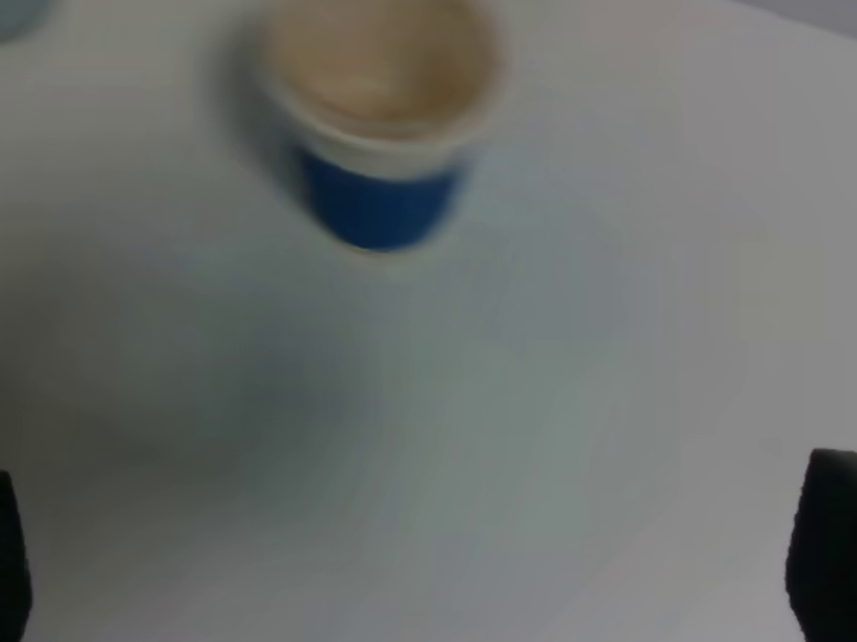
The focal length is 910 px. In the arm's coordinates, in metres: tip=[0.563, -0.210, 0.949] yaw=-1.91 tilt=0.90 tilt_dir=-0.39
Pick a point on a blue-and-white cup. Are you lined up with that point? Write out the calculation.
Blue-and-white cup: at (380, 61)
Going straight down, the gripper lands: below the image
Error right in the image ~ 0.000 m
Error up in the image ~ 0.182 m
Image right, in the arm's axes = (cos(yaw), sin(yaw)) = (cos(-1.91), sin(-1.91)) = (-0.333, -0.943)
Image up, in the arm's axes = (-sin(yaw), cos(yaw)) = (0.943, -0.333)
Move = error right * image right + error up * image up = 0.000 * (-0.333, -0.943) + 0.182 * (0.943, -0.333) = (0.172, -0.061) m
Goal = tip + move = (0.563, -0.210) + (0.172, -0.061) = (0.735, -0.271) m
Length of the move = sqrt(0.172**2 + (-0.061)**2) = 0.182 m
Lined up (within 0.02 m)? 0.182 >= 0.02, so no
